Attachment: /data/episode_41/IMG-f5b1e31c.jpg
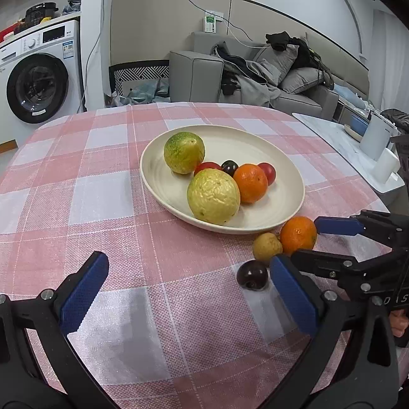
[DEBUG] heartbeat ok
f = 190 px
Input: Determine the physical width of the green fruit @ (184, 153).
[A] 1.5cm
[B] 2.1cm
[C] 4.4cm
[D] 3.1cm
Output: C
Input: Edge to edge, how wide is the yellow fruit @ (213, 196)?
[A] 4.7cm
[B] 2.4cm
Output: A
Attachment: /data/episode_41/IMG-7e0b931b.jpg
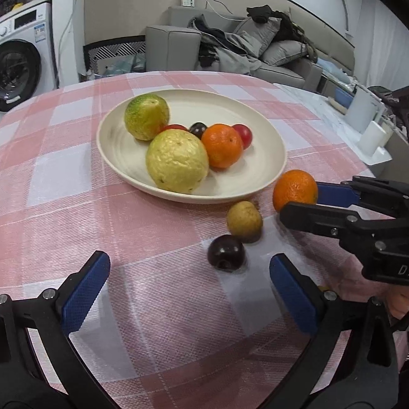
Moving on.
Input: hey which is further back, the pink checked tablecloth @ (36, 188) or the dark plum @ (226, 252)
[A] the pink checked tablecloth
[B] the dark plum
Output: A
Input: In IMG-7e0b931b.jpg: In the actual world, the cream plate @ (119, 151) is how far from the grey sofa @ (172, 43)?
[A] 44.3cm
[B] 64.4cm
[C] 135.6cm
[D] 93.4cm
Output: D
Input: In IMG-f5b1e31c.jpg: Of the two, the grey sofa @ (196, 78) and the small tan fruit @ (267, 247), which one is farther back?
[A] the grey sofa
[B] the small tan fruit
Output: A
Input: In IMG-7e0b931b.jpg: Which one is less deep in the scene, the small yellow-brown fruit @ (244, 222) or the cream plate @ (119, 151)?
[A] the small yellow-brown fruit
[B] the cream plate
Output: A
